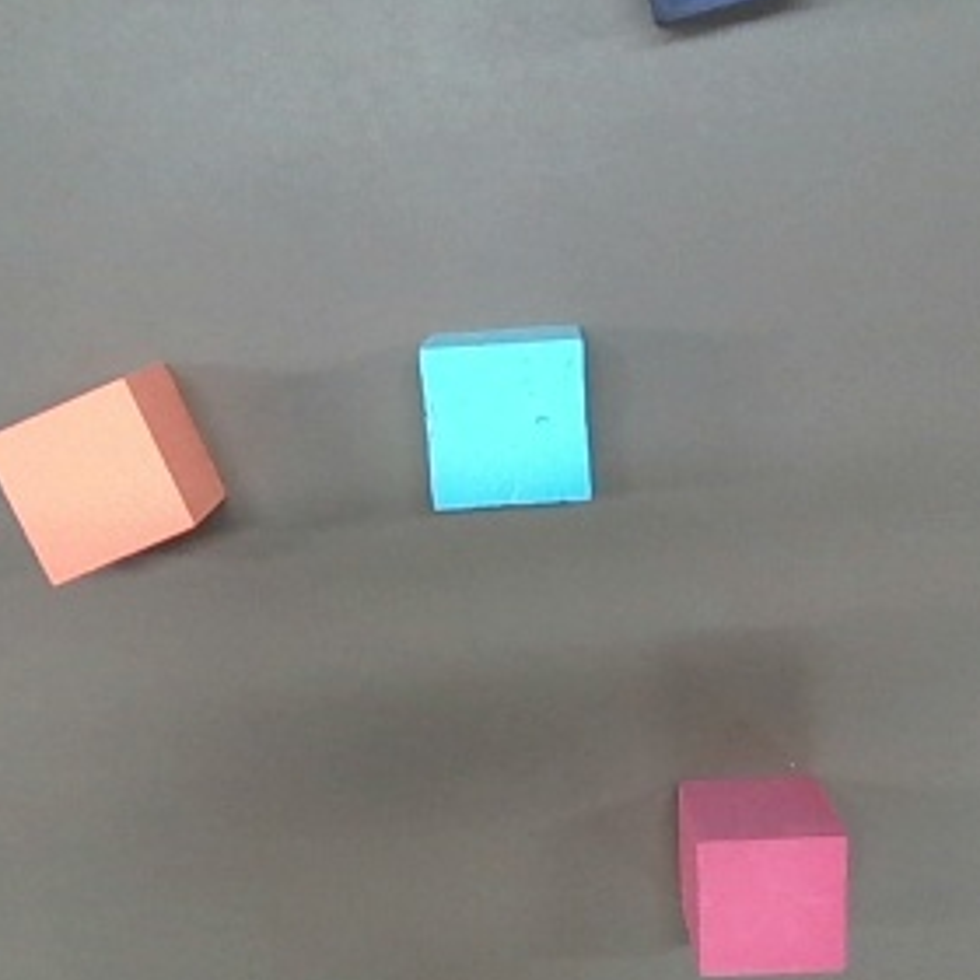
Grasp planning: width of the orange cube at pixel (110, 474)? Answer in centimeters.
7.4 centimeters
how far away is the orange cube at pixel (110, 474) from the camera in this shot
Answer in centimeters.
49.3 centimeters
